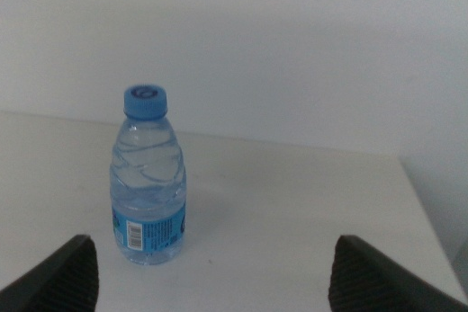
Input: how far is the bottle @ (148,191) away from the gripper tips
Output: The gap is 20.6 cm.
